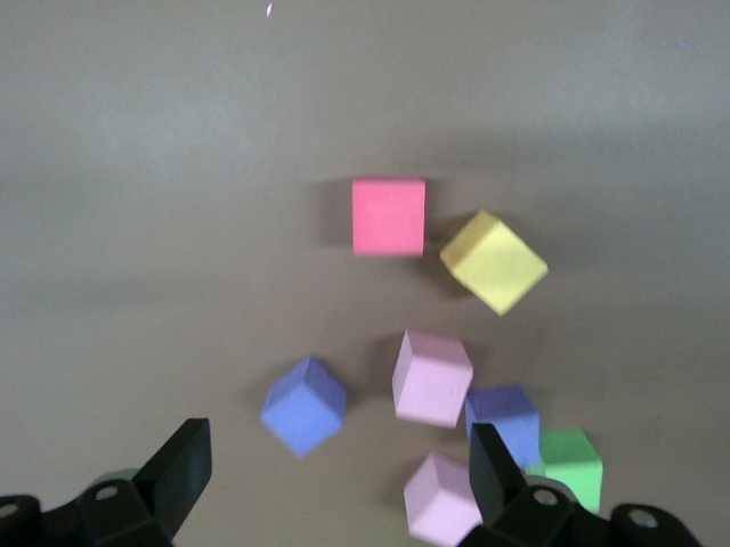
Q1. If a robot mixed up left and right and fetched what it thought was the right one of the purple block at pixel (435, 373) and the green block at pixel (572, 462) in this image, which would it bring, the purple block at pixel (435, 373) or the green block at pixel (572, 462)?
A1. the purple block

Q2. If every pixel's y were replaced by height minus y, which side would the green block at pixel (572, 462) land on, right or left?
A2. right

